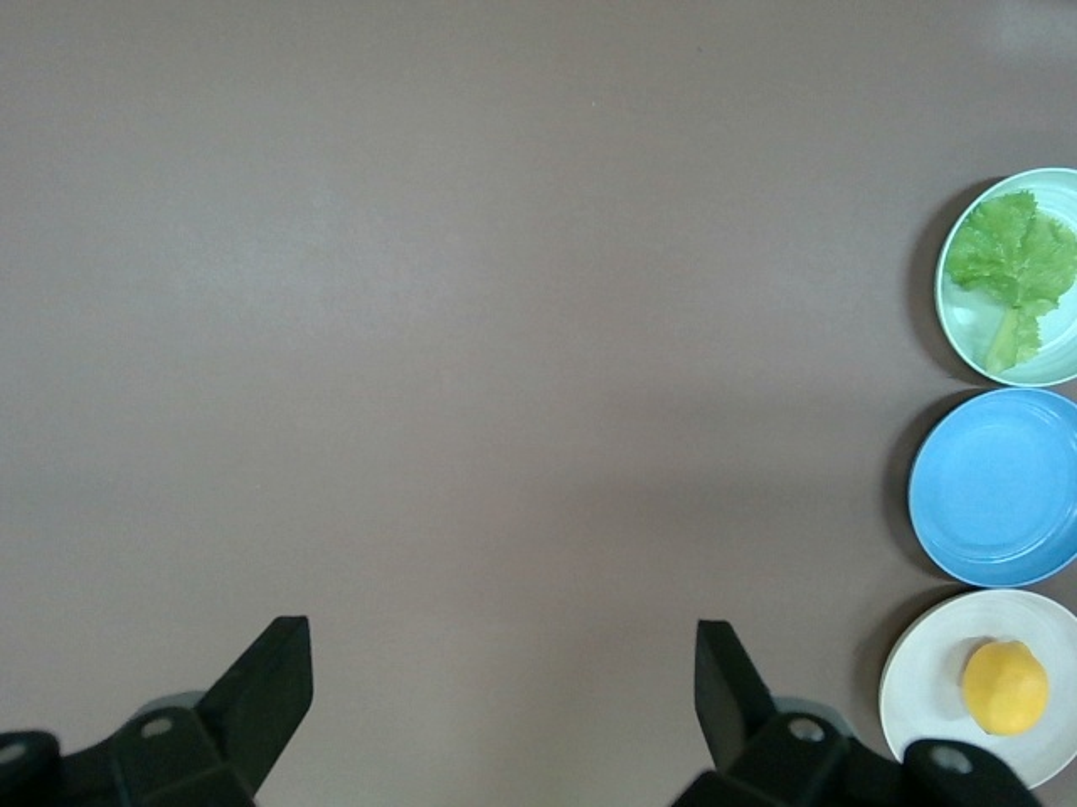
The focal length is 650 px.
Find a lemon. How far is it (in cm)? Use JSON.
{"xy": [1003, 681], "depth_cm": 61.7}
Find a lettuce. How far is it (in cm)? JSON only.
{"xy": [1012, 253], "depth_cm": 60.1}
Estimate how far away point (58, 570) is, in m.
0.626
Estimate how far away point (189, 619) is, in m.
0.636
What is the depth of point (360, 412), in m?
0.616
